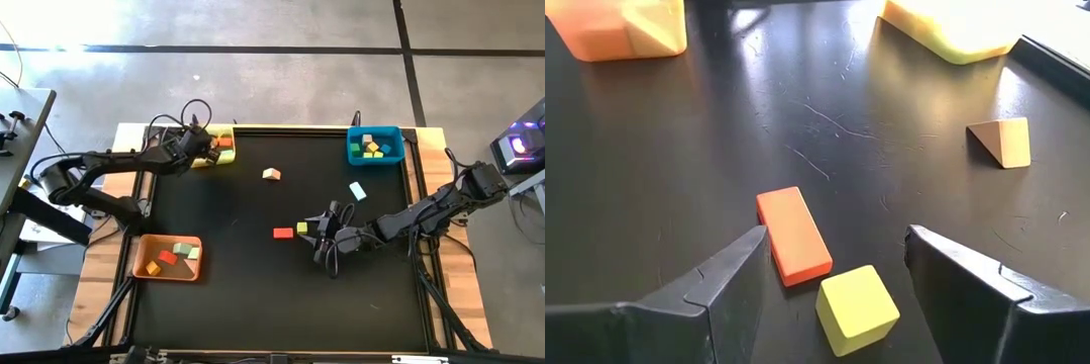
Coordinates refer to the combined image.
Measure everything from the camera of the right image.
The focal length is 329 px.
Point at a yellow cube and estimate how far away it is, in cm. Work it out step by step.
Position in the image: (857, 307)
Endpoints: (839, 274), (871, 343)
Span in pixels = sqrt((871 - 839)^2 + (343 - 274)^2) = 76 px
True span ≈ 3.8 cm
Depth = focal length * true span / span in pixels = 329 * 3.8 / 76 = 16.4 cm
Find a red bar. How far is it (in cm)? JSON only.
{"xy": [795, 235], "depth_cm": 19.8}
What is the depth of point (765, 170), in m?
0.254
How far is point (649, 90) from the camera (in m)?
0.312
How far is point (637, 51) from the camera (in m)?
0.338
